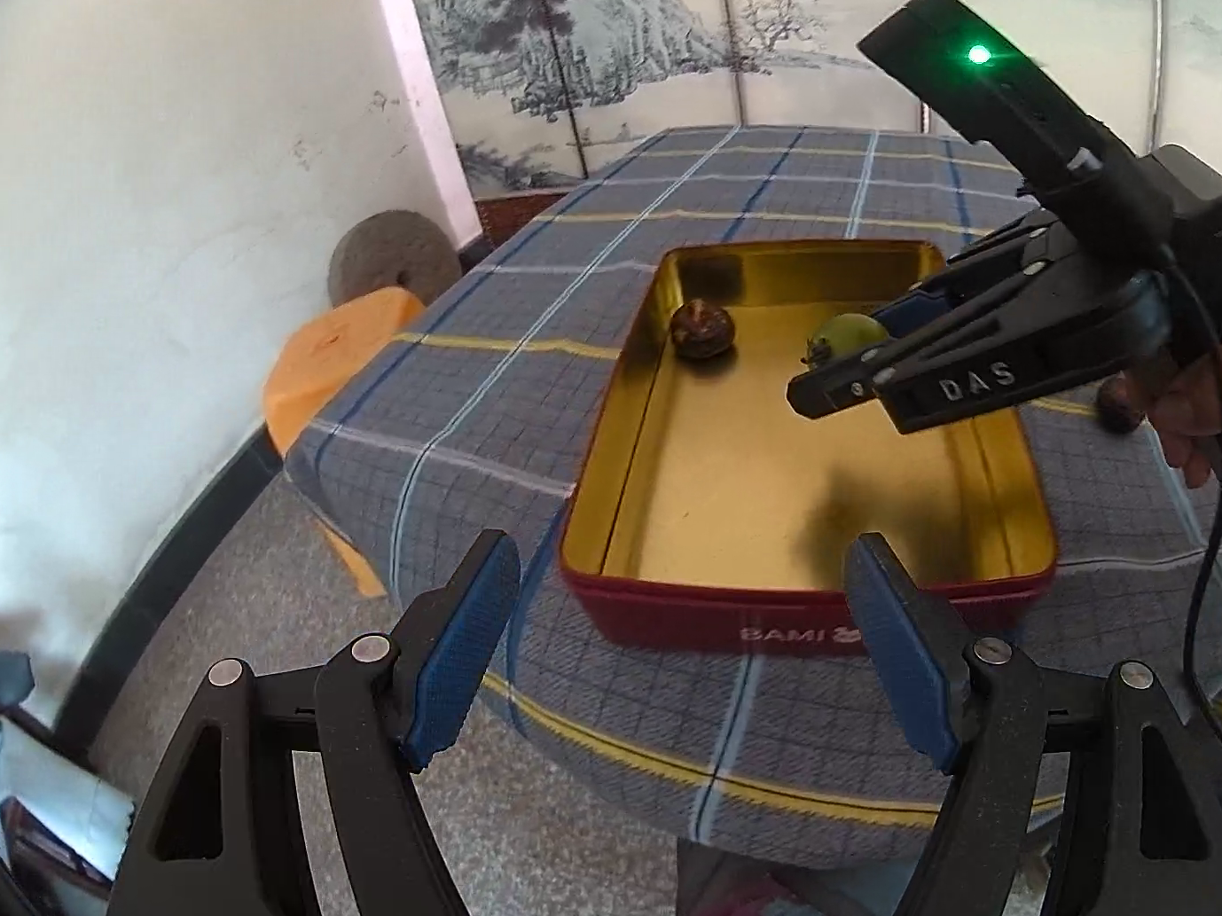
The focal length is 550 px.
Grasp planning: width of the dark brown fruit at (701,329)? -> 4 centimeters
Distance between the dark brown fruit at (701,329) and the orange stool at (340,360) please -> 69 centimeters
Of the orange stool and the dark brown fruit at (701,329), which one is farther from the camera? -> the orange stool
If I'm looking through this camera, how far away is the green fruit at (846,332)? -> 21 centimeters
